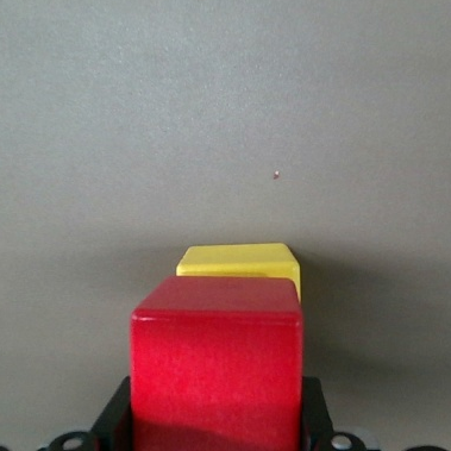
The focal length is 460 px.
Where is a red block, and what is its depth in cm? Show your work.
Pixel: (217, 340)
Edges: (131, 373), (300, 377)
Size in the image = sqrt((300 - 131)**2 + (377 - 373)**2) = 169 px
Real size ~ 4.8 cm
Depth = focal length * real size / size in the image = 460 * 4.8 / 169 = 13.1 cm
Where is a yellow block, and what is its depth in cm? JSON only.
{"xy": [267, 261], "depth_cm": 19.3}
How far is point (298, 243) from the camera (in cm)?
23.1
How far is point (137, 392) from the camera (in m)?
0.131
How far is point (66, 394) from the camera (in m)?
0.239
